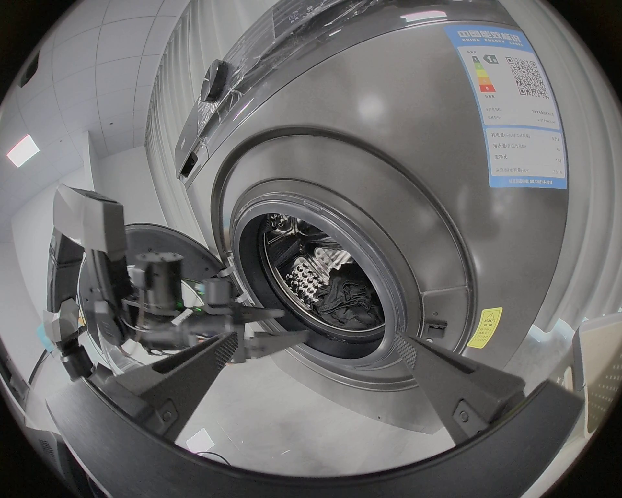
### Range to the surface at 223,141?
0.184 metres

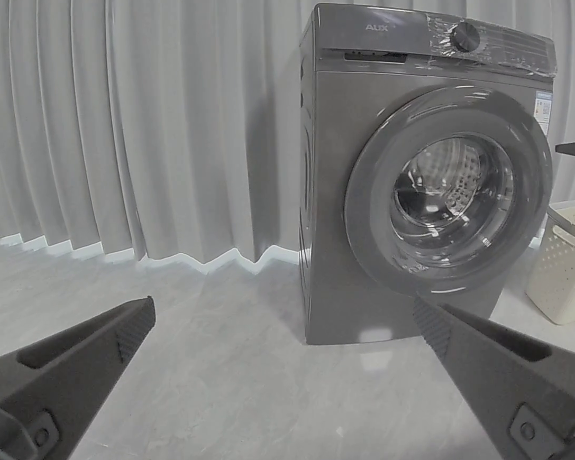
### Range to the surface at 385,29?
0.383 metres

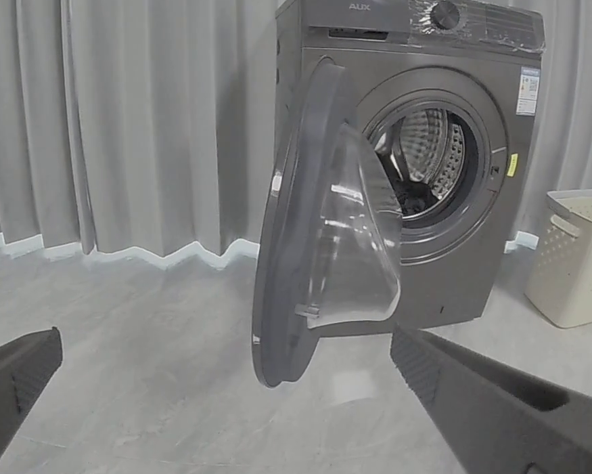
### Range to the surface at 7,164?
0.961 metres

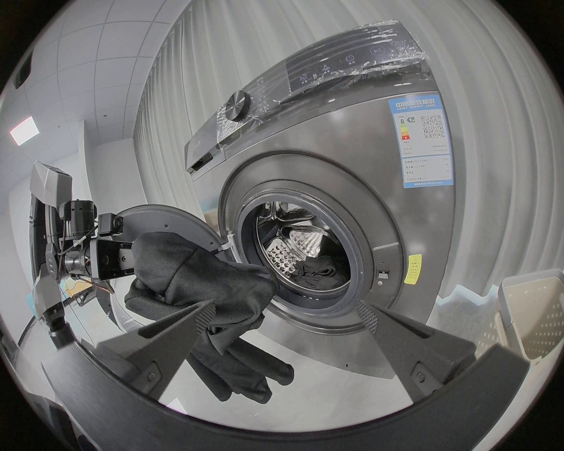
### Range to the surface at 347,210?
0.223 metres

